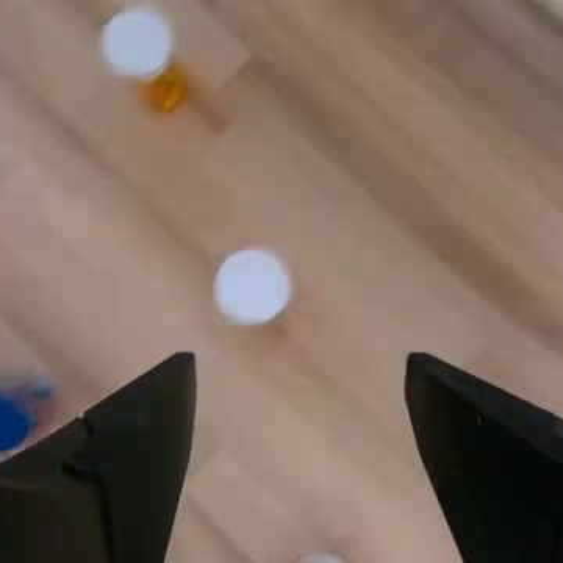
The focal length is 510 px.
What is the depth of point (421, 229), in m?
0.368
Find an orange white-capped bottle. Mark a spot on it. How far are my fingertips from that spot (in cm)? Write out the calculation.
Where the fingertips would meet: at (306, 371), depth ≈ 10.9 cm
Orange white-capped bottle: at (139, 39), depth ≈ 31.7 cm
Ahead = object depth - fingertip depth = 31.7 - 10.9 = 20.8 cm
Right of the fingertips ≈ -8.4 cm
Down from the fingertips ≈ -17.2 cm
Distance = sqrt(ahead^2 + right^2 + down^2) = sqrt(20.8^2 + (-8.4)^2 + (-17.2)^2) = 28.3 cm
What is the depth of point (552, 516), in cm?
6.2
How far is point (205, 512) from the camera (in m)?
0.358
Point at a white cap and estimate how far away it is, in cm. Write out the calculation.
Position in the image: (254, 279)
Edges: (215, 286), (291, 286)
Size in the image = 291 - 215 = 76 px
Physical size ≈ 4.5 cm
Depth = focal length * physical size / size in the image = 510 * 4.5 / 76 = 30.2 cm
